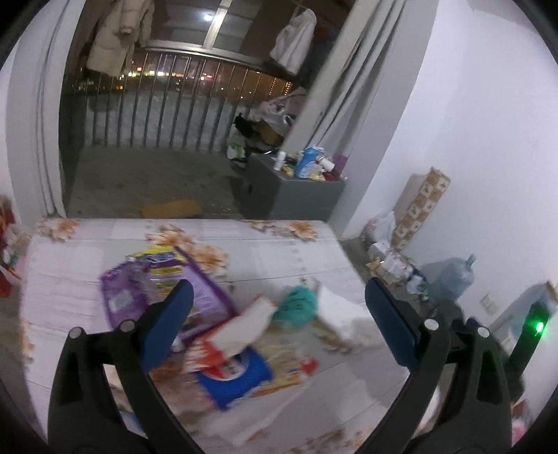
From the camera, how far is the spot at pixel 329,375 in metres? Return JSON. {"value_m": 0.26}
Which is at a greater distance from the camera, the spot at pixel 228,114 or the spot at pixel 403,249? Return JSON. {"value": "spot at pixel 228,114"}
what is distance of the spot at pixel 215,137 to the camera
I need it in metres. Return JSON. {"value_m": 2.16}
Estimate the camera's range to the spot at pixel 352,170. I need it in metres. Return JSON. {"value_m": 1.45}
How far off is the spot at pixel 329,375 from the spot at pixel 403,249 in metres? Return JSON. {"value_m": 1.70}
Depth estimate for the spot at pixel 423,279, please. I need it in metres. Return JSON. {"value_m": 1.41}
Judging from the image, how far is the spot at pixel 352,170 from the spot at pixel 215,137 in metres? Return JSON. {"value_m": 1.54}
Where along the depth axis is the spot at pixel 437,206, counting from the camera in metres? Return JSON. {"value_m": 1.36}
